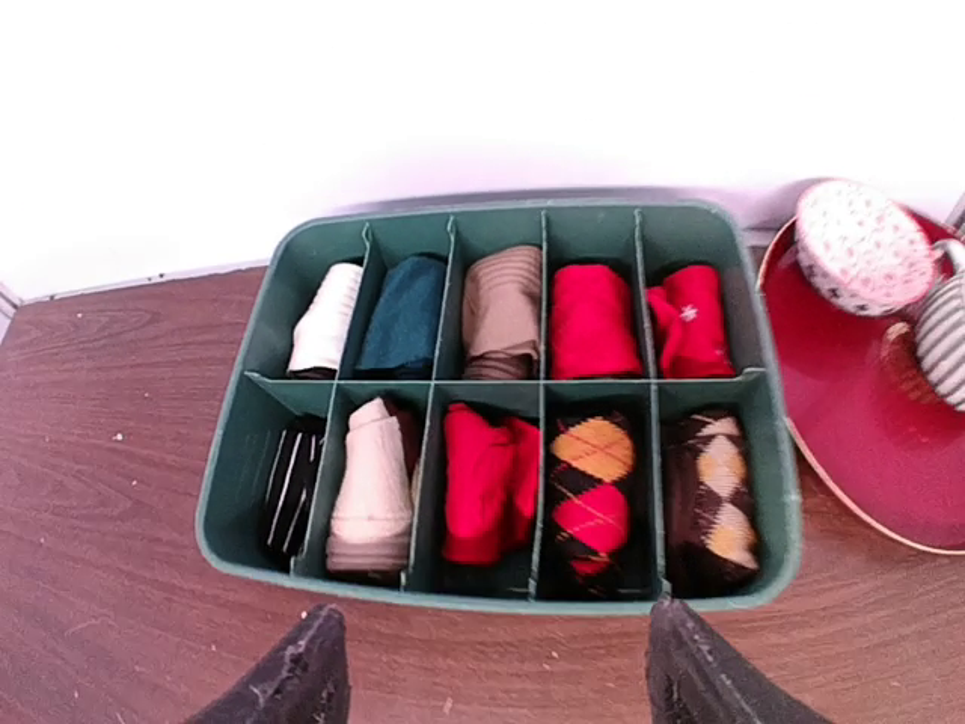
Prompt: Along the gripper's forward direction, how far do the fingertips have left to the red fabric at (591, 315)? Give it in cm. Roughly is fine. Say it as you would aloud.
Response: twenty-two centimetres

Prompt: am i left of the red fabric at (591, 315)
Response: yep

